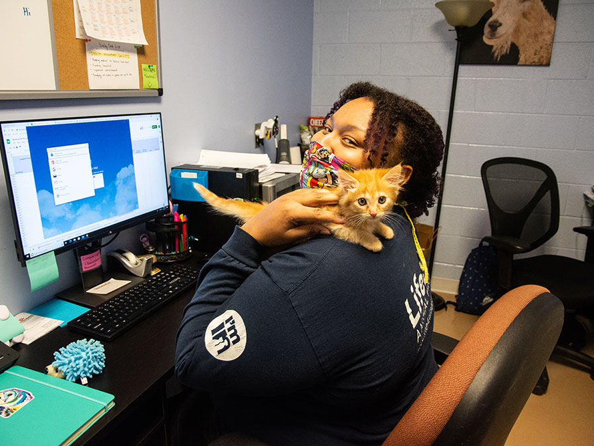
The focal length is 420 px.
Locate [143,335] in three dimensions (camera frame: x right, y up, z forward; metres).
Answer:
(-0.42, -0.31, 1.14)

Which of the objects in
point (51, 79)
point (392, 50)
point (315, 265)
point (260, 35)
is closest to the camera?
point (315, 265)

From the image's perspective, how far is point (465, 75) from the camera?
2865 millimetres

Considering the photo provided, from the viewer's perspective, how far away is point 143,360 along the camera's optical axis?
3.42 feet

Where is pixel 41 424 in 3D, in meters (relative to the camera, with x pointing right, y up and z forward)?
(-0.49, -0.38, 0.80)

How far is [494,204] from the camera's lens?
255 cm

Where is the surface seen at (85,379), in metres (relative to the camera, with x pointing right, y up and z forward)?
(-0.48, -0.35, 0.95)

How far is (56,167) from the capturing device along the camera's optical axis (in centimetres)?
119

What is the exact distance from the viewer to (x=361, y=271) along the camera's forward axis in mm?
778

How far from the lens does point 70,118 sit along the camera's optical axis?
1208 millimetres

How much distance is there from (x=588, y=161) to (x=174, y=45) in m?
2.64

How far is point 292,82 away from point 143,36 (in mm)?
1490

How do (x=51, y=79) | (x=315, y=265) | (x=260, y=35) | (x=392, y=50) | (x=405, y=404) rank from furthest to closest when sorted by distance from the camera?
(x=392, y=50), (x=260, y=35), (x=51, y=79), (x=405, y=404), (x=315, y=265)

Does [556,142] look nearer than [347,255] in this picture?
No

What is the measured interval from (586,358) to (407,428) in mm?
2273

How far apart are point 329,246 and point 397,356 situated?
0.84 ft

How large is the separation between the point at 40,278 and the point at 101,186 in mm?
327

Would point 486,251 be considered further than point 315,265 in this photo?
Yes

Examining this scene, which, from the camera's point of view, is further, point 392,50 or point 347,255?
point 392,50

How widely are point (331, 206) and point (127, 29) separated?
1.14 m

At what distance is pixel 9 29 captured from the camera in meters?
1.18

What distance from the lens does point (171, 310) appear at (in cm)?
128

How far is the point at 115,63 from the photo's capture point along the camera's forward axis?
1519 millimetres
